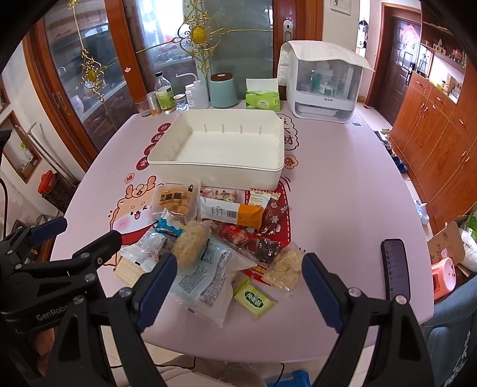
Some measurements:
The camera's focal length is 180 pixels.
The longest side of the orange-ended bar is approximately twelve centimetres.
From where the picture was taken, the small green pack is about twenty-eight centimetres away.
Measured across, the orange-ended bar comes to four centimetres.
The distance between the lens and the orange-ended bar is thirty-three centimetres.
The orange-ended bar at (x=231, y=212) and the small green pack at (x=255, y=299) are sixteen centimetres apart.
